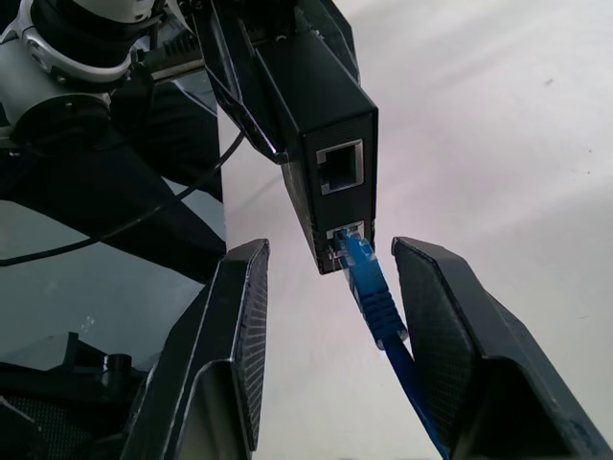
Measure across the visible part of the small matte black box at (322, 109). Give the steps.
Physical size ≈ 5.0 cm
Opposite edges: (305, 34), (349, 227)
Size in pixels = √((349 - 305)² + (227 - 34)²) = 198 px
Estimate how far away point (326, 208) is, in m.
0.093
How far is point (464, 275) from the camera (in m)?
0.071
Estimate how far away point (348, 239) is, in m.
0.093
